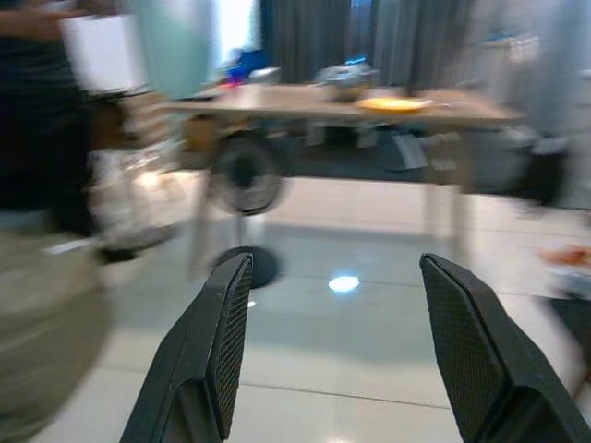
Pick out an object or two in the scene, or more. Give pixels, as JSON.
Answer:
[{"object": "black pedestal fan", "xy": [242, 185]}, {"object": "long wooden table", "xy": [319, 106]}]

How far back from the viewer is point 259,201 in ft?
4.40

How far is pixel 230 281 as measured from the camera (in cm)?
8.9

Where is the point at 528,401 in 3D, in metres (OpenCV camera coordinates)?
(0.041, 0.033, 0.065)

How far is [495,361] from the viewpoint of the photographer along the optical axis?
0.230ft

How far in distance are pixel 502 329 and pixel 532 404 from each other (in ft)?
0.05

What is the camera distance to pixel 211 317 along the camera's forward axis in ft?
0.25

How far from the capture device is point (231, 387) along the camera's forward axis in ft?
0.28

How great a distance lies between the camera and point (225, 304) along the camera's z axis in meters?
0.08

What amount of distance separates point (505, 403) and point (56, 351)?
3.667ft

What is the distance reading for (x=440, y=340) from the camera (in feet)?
0.30

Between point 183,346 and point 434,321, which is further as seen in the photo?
point 434,321

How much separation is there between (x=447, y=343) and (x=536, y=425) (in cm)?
2.5

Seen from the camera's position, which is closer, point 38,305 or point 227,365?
point 227,365

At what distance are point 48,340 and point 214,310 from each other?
106.1cm

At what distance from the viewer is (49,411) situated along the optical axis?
92.3 centimetres

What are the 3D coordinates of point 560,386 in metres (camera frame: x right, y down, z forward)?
(0.048, 0.031, 0.068)

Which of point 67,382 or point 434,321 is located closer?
point 434,321
